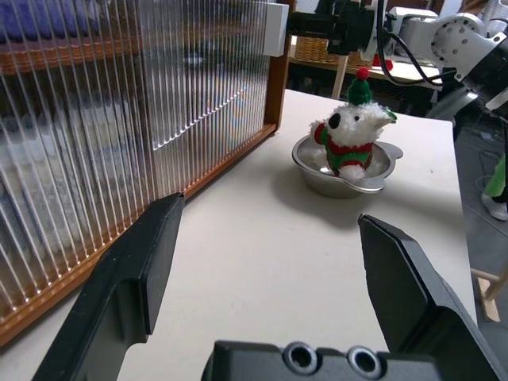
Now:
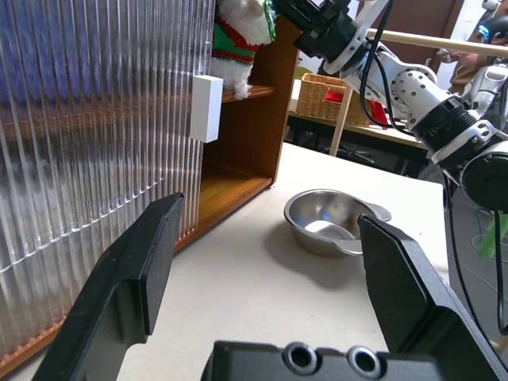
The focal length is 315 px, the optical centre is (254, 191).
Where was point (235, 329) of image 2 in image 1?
[252, 272]
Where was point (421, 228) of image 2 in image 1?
[433, 165]
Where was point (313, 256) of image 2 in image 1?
[325, 198]
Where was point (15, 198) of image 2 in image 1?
[9, 144]
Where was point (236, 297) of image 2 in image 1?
[250, 241]
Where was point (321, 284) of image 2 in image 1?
[334, 224]
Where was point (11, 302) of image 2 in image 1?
[24, 255]
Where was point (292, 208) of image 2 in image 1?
[300, 150]
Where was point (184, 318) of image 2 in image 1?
[200, 264]
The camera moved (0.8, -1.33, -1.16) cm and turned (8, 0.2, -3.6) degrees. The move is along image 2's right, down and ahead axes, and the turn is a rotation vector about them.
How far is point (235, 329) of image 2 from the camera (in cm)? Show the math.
Same point in image 1: (252, 272)
Lens distortion: small
With the camera's turn undone = (252, 272) rotated by (-8, -0.2, 3.6) degrees = (244, 321)
Shift in x = 244 - 235 = 9 px, too small to triangulate
Depth ~ 27.0 cm
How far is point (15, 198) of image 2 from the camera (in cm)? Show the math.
Same point in image 1: (9, 144)
Lens distortion: small
With the camera's turn undone = (9, 144) rotated by (-8, -0.2, 3.6) degrees = (13, 173)
Shift in y = 173 - 198 = -25 px
Pixels from centre = 173 - 191 = -18 px
Depth = (focal length * move down - pixels from centre * move ahead) / shift = (315 * (-1.33) - (-18) * (-1.16)) / (-25) = (-418.95 - 20.88) / (-25) = -439.83 / (-25) = 17.6 cm
